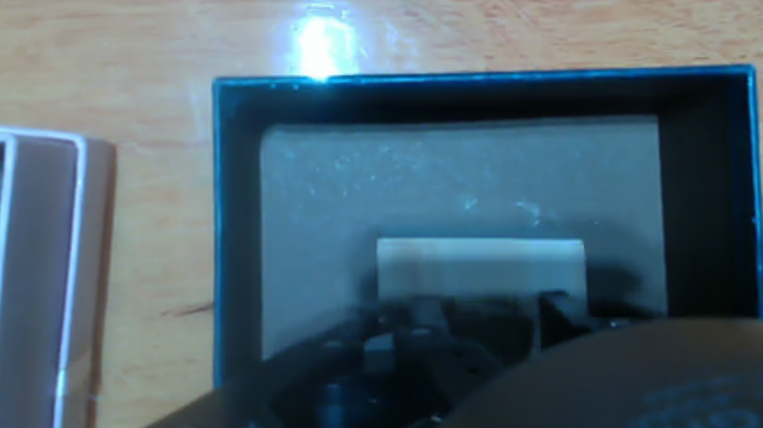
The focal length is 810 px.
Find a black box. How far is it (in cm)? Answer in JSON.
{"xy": [597, 156], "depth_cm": 28.7}
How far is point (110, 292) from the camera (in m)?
0.291
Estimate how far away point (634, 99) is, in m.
0.266
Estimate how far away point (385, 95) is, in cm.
23.9
